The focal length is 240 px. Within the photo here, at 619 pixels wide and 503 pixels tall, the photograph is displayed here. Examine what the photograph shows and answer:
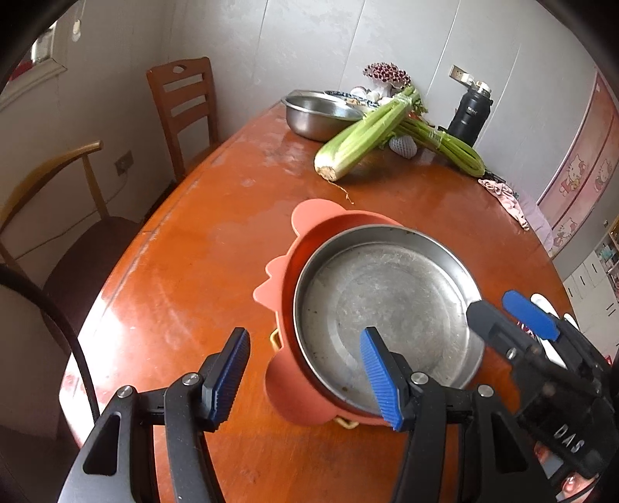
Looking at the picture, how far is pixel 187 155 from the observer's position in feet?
3.575

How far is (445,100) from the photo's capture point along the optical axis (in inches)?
30.03

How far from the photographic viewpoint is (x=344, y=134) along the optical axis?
31.1cm

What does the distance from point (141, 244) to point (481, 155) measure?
4.896 ft

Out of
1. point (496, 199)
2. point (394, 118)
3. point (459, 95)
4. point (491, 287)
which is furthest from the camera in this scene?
point (459, 95)

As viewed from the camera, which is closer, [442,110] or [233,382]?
[233,382]

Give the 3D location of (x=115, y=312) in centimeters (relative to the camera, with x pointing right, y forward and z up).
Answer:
(-15.7, 14.6, -3.4)

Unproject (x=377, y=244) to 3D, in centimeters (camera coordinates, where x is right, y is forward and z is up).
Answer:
(5.5, 17.9, 2.0)

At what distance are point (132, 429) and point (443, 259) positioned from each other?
8.25 inches

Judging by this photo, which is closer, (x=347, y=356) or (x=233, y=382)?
(x=233, y=382)

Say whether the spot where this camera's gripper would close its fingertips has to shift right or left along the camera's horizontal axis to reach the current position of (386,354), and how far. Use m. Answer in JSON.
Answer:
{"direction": "right", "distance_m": 0.034}

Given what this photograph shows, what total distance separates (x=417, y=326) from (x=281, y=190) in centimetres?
21.5

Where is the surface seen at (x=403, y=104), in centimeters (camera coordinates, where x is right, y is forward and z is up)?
(19.0, 35.5, 32.7)

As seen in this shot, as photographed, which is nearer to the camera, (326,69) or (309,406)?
(309,406)

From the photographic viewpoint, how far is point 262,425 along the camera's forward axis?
4.97 inches

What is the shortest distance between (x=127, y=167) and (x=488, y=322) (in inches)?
48.42

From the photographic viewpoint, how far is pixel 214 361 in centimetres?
8.8

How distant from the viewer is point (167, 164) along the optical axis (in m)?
1.085

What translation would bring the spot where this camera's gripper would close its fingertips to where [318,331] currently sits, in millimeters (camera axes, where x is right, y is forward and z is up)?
(7, 12, -2)

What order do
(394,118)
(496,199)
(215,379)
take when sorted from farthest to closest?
(496,199), (394,118), (215,379)

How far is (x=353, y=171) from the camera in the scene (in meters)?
0.347

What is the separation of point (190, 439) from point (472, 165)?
2.439 ft

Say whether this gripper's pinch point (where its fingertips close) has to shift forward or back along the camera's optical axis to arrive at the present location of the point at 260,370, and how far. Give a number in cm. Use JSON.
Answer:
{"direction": "forward", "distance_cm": 1.9}

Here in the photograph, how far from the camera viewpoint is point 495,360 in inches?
7.19

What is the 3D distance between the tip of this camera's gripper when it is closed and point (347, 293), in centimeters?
4.6

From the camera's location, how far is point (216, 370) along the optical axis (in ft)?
0.261

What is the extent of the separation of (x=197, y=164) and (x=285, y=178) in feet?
2.612
